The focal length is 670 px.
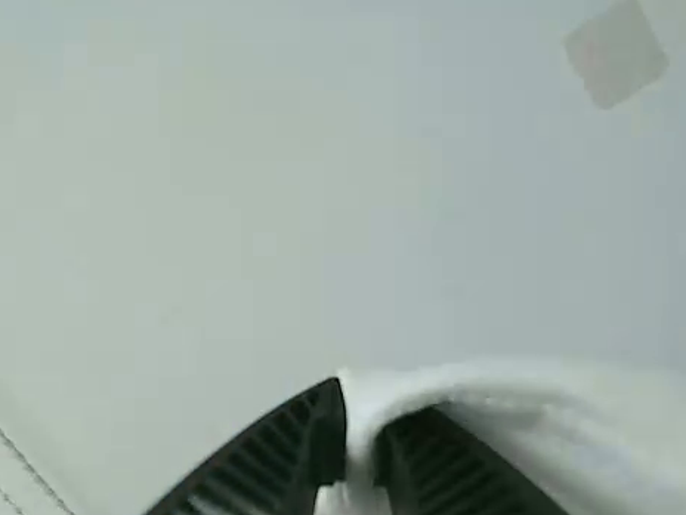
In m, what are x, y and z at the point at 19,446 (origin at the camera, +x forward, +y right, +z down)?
(0.525, -0.245, 0.144)

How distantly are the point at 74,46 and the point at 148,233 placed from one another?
0.14 m

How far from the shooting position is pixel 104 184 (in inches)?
19.54

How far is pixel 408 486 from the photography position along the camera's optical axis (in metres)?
0.10

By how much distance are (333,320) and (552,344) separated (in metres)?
0.17

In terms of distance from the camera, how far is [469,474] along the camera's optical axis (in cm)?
10.2

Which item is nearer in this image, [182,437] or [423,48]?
[423,48]

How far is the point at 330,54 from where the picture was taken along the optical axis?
48.1 cm

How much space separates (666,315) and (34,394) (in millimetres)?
485

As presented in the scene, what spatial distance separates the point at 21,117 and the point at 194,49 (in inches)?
5.15

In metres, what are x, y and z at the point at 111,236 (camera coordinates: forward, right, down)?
(0.501, -0.167, -0.015)

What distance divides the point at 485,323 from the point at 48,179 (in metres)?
0.34

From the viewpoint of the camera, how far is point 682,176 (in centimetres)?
48.3

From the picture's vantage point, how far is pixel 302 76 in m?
0.48

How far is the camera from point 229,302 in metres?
0.51

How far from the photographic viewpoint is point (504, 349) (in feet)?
1.66

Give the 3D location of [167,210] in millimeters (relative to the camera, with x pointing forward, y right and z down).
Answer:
(498, -127, -34)

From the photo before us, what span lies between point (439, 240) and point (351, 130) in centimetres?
10.3

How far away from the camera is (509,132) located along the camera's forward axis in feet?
1.59
